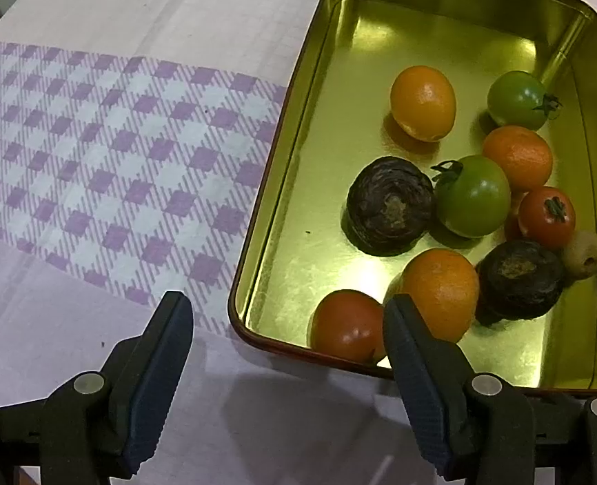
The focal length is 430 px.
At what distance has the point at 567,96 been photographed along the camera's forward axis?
0.732 ft

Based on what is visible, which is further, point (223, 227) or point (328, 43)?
point (328, 43)

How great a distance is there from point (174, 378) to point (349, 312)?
75 mm

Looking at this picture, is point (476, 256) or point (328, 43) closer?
point (476, 256)

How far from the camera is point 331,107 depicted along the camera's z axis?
0.218m

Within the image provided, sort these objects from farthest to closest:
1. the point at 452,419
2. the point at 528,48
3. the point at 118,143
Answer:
the point at 528,48, the point at 118,143, the point at 452,419

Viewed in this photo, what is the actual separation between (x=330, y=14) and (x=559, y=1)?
15.3cm

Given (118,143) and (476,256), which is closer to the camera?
(476,256)

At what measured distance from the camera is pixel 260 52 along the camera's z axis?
23.5 cm

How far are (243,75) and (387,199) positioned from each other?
0.380 feet

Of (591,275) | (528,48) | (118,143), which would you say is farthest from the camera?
(528,48)

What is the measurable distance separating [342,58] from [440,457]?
21.7cm

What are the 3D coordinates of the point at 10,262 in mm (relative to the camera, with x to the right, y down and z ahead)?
(-155, 16, 191)

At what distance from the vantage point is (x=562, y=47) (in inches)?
9.04

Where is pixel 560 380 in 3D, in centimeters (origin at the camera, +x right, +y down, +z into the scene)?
(12.6, 7.0, 16.9)

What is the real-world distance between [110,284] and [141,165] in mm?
65

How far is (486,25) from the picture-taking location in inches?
9.51

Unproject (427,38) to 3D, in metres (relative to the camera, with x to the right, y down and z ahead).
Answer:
(0.083, -0.127, 0.237)

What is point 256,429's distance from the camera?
0.167 metres

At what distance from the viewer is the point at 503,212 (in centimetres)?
17.6

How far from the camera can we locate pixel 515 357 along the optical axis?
0.175 meters

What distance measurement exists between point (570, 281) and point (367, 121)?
13.7 cm

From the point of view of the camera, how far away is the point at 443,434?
2.85 inches
